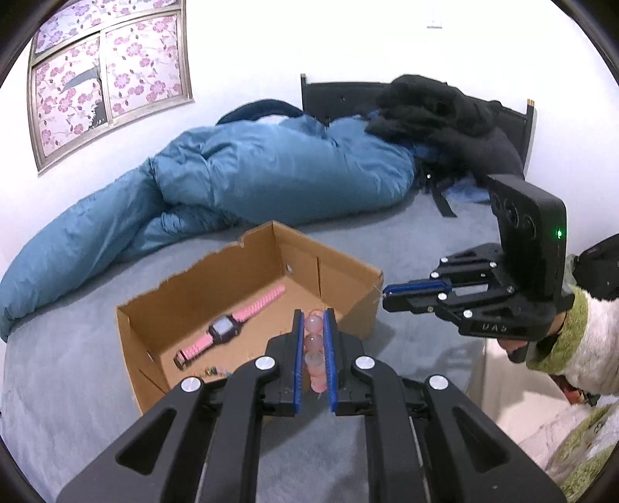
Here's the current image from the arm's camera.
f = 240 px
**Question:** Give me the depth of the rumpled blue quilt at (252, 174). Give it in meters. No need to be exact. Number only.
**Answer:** 0.48

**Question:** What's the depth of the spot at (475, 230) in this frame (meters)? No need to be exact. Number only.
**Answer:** 0.54

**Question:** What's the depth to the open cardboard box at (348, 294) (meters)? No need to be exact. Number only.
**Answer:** 0.34

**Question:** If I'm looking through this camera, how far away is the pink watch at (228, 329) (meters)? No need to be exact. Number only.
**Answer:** 0.34

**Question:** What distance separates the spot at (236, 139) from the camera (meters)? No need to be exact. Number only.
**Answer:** 0.52

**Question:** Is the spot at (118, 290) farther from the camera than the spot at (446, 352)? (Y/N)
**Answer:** Y

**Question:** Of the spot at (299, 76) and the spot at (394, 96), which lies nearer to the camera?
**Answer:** spot at (394, 96)

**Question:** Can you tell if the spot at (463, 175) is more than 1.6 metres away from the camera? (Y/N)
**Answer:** N

